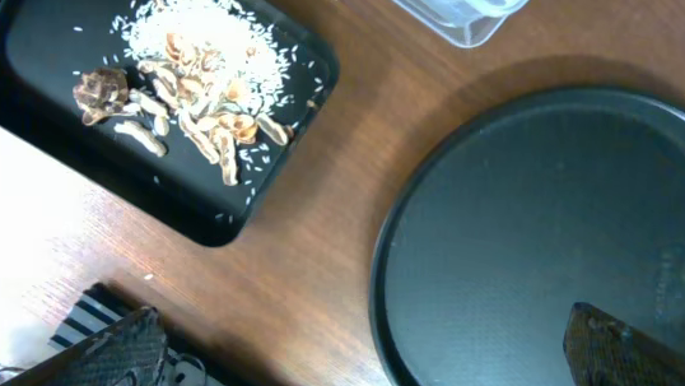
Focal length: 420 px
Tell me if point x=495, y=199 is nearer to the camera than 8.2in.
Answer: no
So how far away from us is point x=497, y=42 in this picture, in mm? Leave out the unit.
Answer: 339
